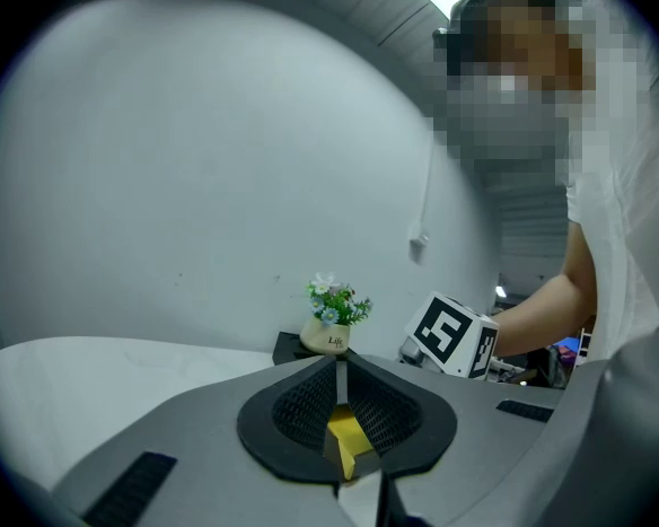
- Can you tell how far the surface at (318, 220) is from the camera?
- 510 mm.
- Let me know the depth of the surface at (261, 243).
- It's about 436 mm away.
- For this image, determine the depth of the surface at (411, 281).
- The depth is 728 mm.
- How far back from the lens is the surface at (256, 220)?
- I'd say 429 mm.
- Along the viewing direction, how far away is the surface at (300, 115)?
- I'd say 464 mm.
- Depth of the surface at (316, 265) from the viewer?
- The depth is 511 mm.
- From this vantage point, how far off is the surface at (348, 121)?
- 545 mm or so.
